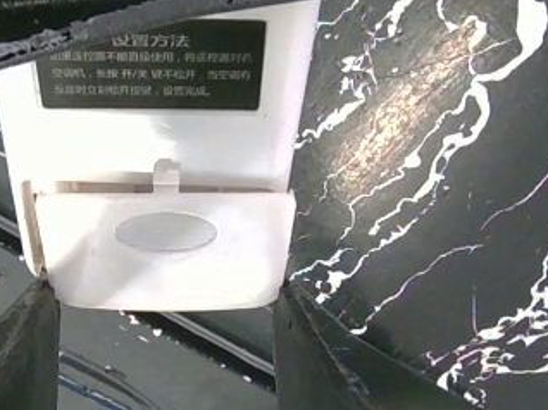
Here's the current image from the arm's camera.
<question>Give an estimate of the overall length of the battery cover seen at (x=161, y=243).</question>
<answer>0.048 m</answer>
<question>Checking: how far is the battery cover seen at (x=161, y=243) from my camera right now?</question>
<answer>0.132 m</answer>
